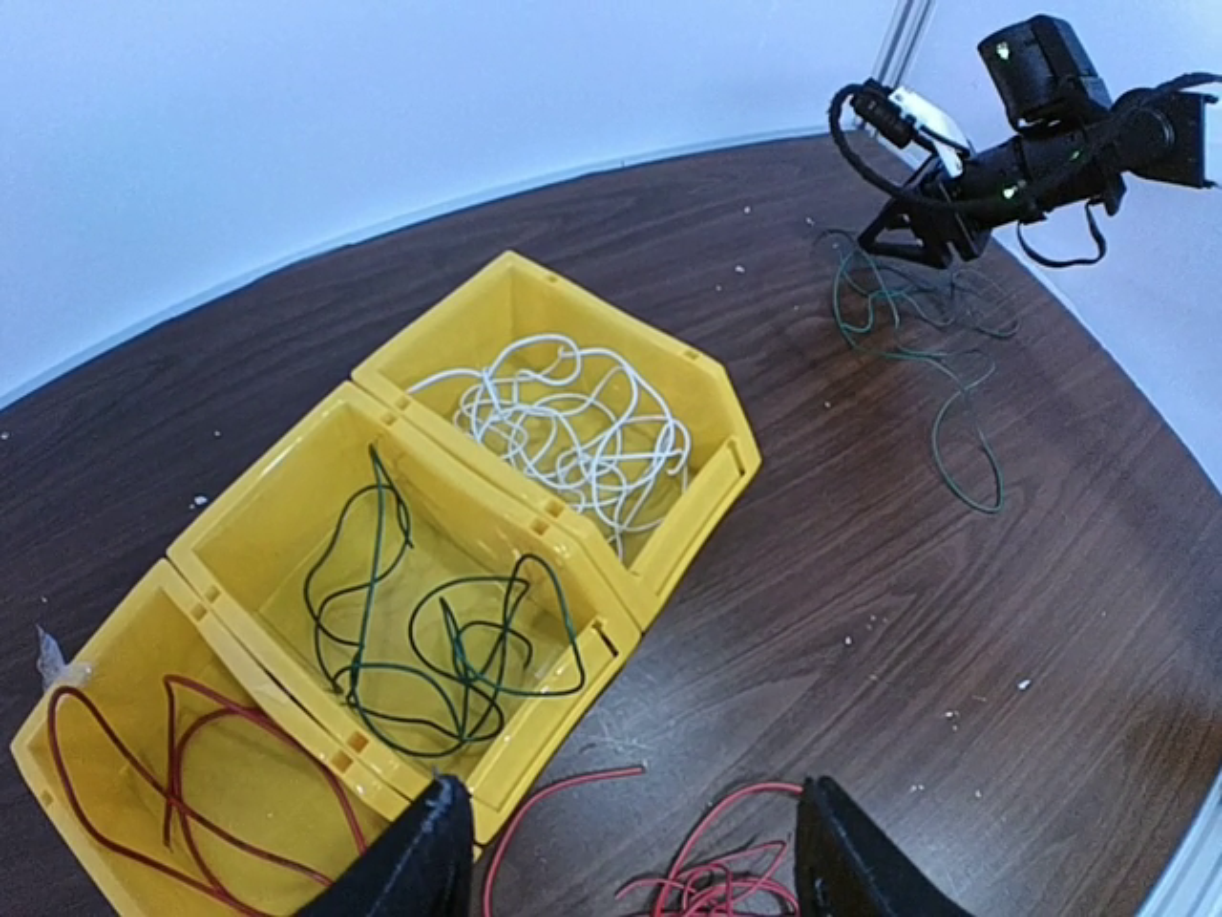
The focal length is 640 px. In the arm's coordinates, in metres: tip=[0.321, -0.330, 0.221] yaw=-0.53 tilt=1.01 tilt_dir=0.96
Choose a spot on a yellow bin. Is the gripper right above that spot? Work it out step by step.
Yellow bin: pixel (516, 300)
Spot straight below the gripper: (574, 838)
Error right in the picture ≈ -0.049 m
Error up in the picture ≈ 0.274 m
Picture right, in the arm's axes = (cos(yaw), sin(yaw)) = (cos(-0.53), sin(-0.53)) = (0.863, -0.506)
Picture up, in the arm's axes = (-sin(yaw), cos(yaw)) = (0.506, 0.863)
Move = error right × picture right + error up × picture up = -0.049 × (0.863, -0.506) + 0.274 × (0.506, 0.863) = (0.096, 0.261) m
New position = tip + move = (0.321, -0.330) + (0.096, 0.261) = (0.417, -0.069) m
Length of the move = √(0.096² + 0.261²) = 0.278 m
Lined up (within 0.02 m)? 0.278 ≥ 0.02, so no
